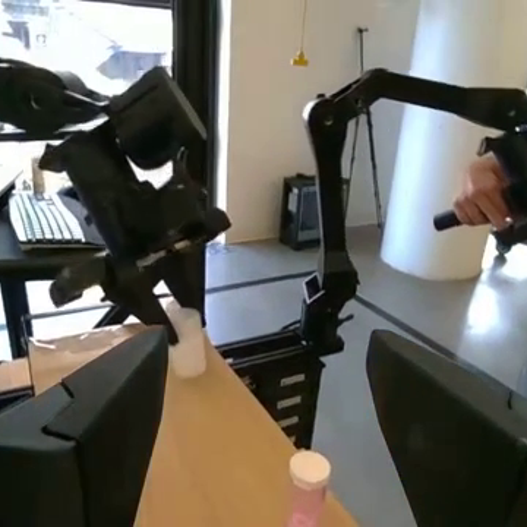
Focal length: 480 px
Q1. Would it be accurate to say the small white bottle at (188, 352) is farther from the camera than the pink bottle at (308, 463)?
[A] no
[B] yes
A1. B

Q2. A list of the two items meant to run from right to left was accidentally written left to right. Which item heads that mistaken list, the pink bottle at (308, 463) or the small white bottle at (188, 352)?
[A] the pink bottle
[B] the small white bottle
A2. B

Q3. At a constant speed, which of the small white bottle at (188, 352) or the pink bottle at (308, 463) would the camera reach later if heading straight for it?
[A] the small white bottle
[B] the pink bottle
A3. A

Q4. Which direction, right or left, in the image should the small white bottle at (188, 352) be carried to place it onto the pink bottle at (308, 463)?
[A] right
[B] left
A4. A

